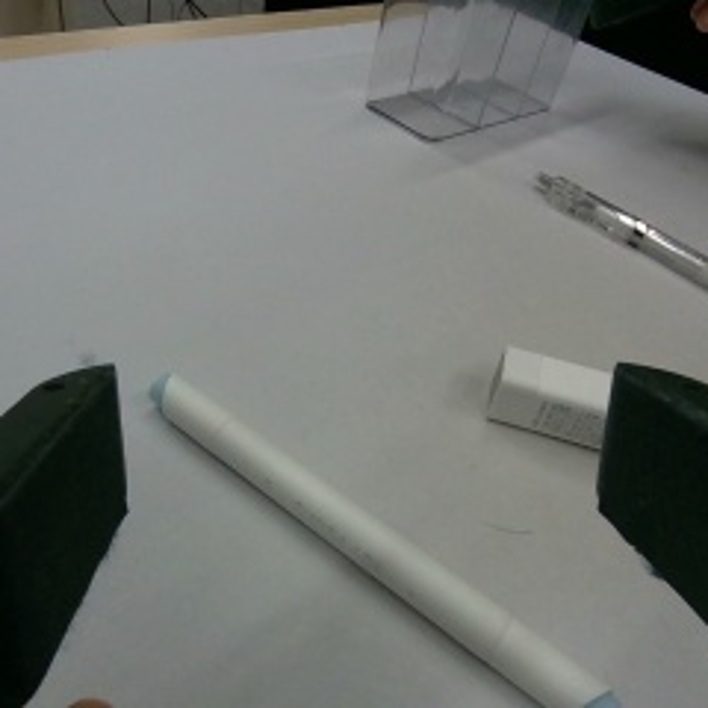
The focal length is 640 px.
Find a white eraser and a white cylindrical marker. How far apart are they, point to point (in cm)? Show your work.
White eraser: pixel (550, 393), depth ≈ 20.1 cm
White cylindrical marker: pixel (441, 597), depth ≈ 15.6 cm
Difference across the image ≈ 6.4 cm
Depth difference = 20.1 - 15.6 = 4.5 cm
Straight-line distance = √(difference across the image² + depth difference²) = √(6.4² + 4.5²) = 7.8 cm
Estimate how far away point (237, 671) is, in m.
0.146
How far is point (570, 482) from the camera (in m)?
0.201
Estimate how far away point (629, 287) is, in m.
0.289
